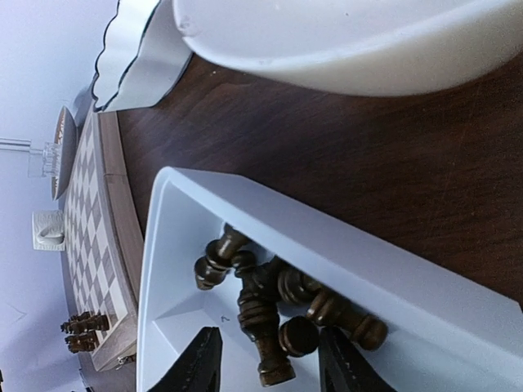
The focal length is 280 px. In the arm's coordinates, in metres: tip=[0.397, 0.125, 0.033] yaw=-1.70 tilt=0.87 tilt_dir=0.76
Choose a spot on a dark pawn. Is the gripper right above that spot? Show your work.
Dark pawn: pixel (331, 309)
Going straight down, the gripper lands at: (270, 342)
Error right in the image ≈ 0.020 m
Error up in the image ≈ 0.015 m
Image right, in the arm's axes = (cos(yaw), sin(yaw)) = (cos(-1.70), sin(-1.70)) = (-0.129, -0.992)
Image up, in the arm's axes = (-sin(yaw), cos(yaw)) = (0.992, -0.129)
Move = error right · image right + error up · image up = 0.020 · (-0.129, -0.992) + 0.015 · (0.992, -0.129) = (0.012, -0.022) m
Target = tip + move = (0.397, 0.125) + (0.012, -0.022) = (0.409, 0.103) m
Length of the move = √(0.012² + (-0.022)²) = 0.025 m
Lined up (within 0.02 m)? 0.025 ≥ 0.02, so no
